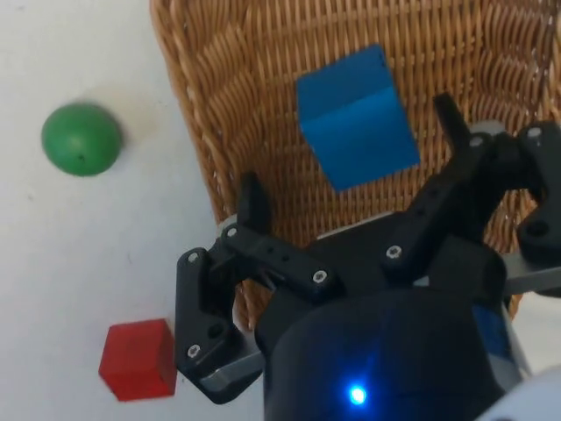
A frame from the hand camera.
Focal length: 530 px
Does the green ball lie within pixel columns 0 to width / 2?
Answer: Yes.
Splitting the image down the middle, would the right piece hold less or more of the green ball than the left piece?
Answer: Less.
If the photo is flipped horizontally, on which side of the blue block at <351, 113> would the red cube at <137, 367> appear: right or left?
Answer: Right.
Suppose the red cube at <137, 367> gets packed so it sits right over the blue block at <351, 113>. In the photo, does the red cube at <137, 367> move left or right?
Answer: Right.
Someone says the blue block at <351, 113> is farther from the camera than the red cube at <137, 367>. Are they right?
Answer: No.
